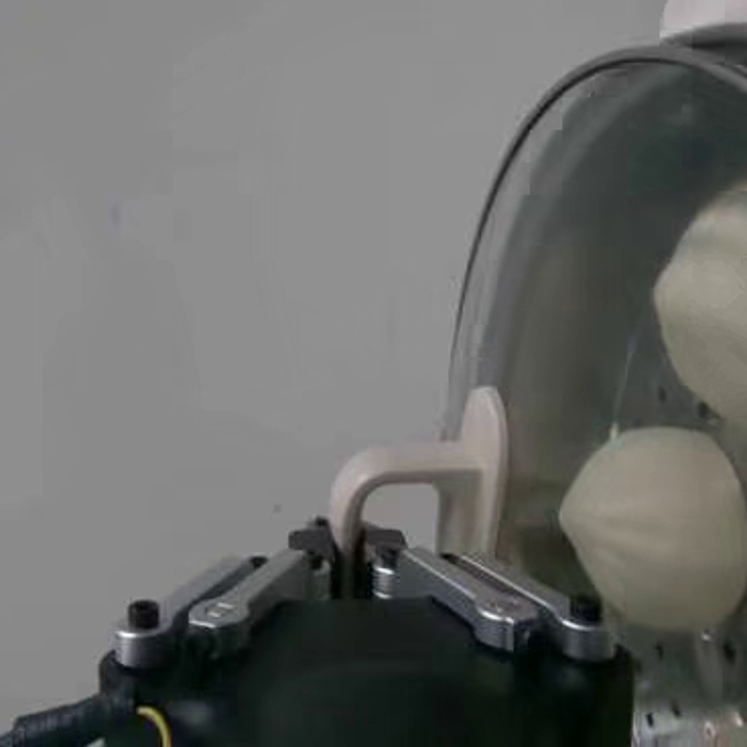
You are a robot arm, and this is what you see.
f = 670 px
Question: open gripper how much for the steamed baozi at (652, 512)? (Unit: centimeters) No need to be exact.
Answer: 6 cm.

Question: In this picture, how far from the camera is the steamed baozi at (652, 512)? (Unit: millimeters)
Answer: 235 mm.

